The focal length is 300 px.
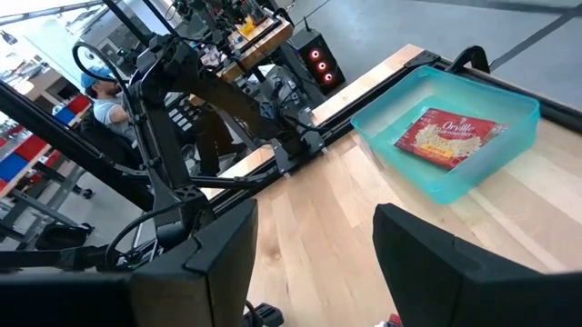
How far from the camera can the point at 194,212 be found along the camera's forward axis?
37.2 centimetres

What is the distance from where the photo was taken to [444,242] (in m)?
0.07

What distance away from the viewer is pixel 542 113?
1.443ft

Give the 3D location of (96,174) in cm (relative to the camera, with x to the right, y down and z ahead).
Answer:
(-41.3, 2.9, 62.9)

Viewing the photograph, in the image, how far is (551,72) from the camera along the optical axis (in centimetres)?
151.1

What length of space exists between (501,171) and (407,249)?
44.0 cm

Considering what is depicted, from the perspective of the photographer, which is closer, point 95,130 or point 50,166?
point 95,130

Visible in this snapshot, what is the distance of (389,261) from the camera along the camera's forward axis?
0.09 m

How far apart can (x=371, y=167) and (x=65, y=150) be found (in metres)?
0.61

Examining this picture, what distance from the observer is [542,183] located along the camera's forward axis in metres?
0.38

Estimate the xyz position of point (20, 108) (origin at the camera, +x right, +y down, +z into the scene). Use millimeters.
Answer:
(-493, -96, 538)

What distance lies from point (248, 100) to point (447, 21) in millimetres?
2476

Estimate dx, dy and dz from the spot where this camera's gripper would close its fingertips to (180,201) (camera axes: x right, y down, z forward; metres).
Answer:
(-0.146, 0.031, 0.258)

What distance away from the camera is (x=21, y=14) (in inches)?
162.94

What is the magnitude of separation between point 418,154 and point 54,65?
5.70 metres

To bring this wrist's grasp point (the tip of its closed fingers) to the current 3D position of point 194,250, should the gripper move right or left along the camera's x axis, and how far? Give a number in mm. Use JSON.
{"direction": "left", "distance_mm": 32}

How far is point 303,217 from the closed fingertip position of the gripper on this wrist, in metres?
0.49

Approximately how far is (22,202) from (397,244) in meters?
4.45

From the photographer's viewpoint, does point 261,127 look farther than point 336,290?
Yes

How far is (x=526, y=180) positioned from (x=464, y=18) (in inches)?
94.85

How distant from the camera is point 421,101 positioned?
610mm

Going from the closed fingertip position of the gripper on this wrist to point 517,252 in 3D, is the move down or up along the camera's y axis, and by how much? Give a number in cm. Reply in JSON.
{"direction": "down", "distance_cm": 8.9}

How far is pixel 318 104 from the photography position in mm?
2193

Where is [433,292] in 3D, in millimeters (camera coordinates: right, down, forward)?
(33, 30, 68)

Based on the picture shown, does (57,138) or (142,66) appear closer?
(142,66)

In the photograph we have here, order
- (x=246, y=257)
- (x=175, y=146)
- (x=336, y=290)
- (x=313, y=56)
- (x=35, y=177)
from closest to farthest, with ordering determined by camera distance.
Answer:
(x=246, y=257) → (x=175, y=146) → (x=336, y=290) → (x=313, y=56) → (x=35, y=177)

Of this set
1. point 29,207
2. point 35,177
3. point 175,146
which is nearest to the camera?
point 175,146
